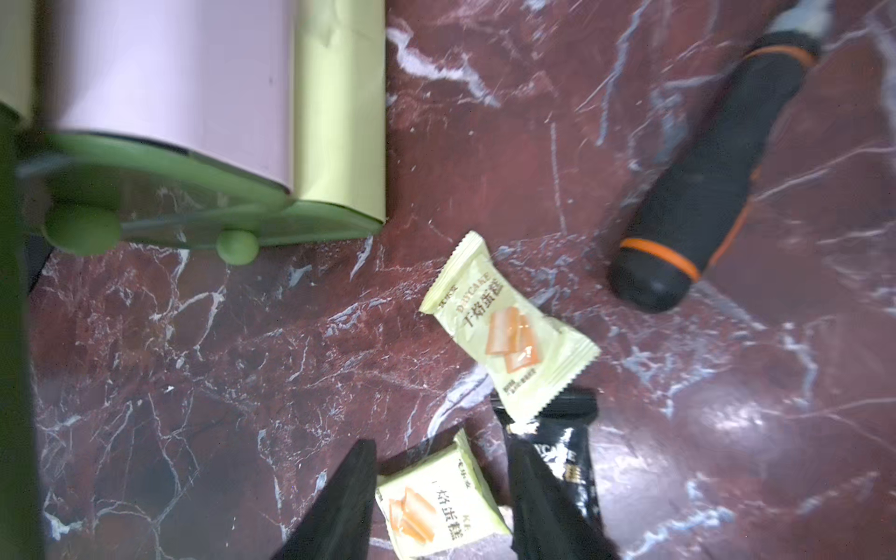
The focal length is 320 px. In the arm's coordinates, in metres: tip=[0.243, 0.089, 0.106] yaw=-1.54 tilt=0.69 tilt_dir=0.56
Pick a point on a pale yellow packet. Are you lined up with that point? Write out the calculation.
Pale yellow packet: at (533, 353)
Where the gripper would land if it went straight down: (498, 395)
Error right in the picture ≈ 0.019 m
Error up in the picture ≈ 0.022 m
Picture right, in the arm's axes = (cos(yaw), sin(yaw)) = (cos(-1.54), sin(-1.54)) = (0.031, -1.000)
Picture up, in the arm's axes = (-sin(yaw), cos(yaw)) = (1.000, 0.031)
Move = error right × picture right + error up × picture up = 0.019 × (0.031, -1.000) + 0.022 × (1.000, 0.031) = (0.023, -0.018) m
Goal = tip + move = (0.243, 0.089) + (0.023, -0.018) = (0.266, 0.071) m
Distance to move = √(0.023² + (-0.018)²) = 0.029 m
Lined up (within 0.02 m)? 0.029 ≥ 0.02, so no
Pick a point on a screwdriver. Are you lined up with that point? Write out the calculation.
Screwdriver: at (686, 224)
Where the gripper would land if it went straight down: (498, 395)
Error right in the picture ≈ 0.081 m
Error up in the picture ≈ 0.075 m
Picture right, in the arm's axes = (cos(yaw), sin(yaw)) = (cos(-1.54), sin(-1.54)) = (0.031, -1.000)
Picture up, in the arm's axes = (-sin(yaw), cos(yaw)) = (1.000, 0.031)
Move = error right × picture right + error up × picture up = 0.081 × (0.031, -1.000) + 0.075 × (1.000, 0.031) = (0.078, -0.079) m
Goal = tip + move = (0.243, 0.089) + (0.078, -0.079) = (0.321, 0.010) m
Distance to move = √(0.078² + (-0.079)²) = 0.111 m
Lined up (within 0.02 m)? 0.111 ≥ 0.02, so no
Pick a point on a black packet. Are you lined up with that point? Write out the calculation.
Black packet: at (555, 430)
Where the gripper would land if it went straight down: (498, 395)
Error right in the picture ≈ 0.028 m
Error up in the picture ≈ -0.014 m
Picture right, in the arm's axes = (cos(yaw), sin(yaw)) = (cos(-1.54), sin(-1.54)) = (0.031, -1.000)
Picture up, in the arm's axes = (-sin(yaw), cos(yaw)) = (1.000, 0.031)
Move = error right × picture right + error up × picture up = 0.028 × (0.031, -1.000) + (-0.014) × (1.000, 0.031) = (-0.013, -0.028) m
Goal = tip + move = (0.243, 0.089) + (-0.013, -0.028) = (0.230, 0.061) m
Distance to move = √((-0.013)² + (-0.028)²) = 0.031 m
Lined up (within 0.02 m)? 0.031 ≥ 0.02, so no
